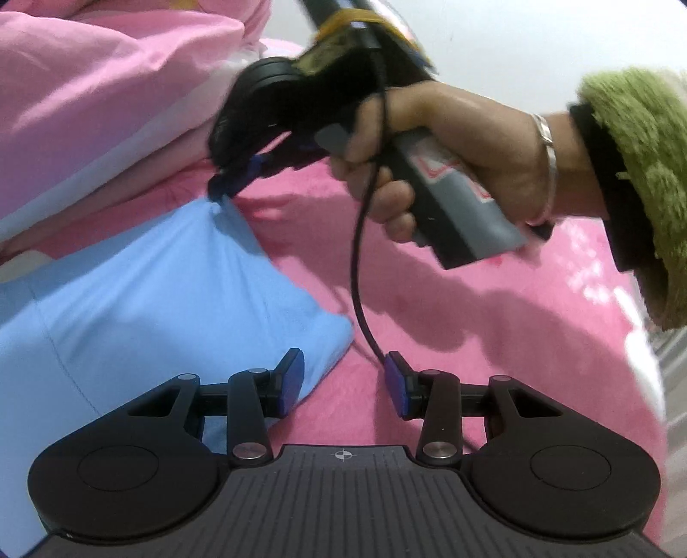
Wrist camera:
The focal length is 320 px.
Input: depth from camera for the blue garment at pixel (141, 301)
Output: approximately 15.4 cm
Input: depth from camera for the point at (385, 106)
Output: approximately 12.2 cm
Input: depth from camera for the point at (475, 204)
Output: approximately 12.9 cm
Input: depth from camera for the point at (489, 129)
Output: approximately 11.6 cm
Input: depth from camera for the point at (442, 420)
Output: approximately 7.1 cm
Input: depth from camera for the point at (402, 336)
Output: approximately 19.2 cm
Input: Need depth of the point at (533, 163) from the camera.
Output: approximately 11.9 cm
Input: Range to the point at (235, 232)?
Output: approximately 21.4 cm
